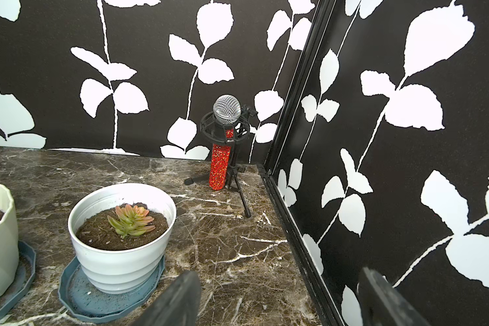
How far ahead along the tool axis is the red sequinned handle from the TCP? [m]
about 0.373m
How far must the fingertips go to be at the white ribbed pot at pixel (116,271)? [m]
about 0.303m
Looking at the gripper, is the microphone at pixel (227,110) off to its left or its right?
left
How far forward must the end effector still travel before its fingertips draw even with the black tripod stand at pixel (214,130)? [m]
about 0.339m
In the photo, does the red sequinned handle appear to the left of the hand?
yes
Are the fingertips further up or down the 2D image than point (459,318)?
up
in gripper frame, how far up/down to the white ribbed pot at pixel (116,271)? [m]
down: 0.172m
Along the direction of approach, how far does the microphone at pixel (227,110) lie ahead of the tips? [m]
about 0.335m
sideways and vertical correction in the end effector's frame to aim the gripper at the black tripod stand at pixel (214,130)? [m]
left: 0.123m, down: 0.067m
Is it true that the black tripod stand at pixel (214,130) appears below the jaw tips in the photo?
no
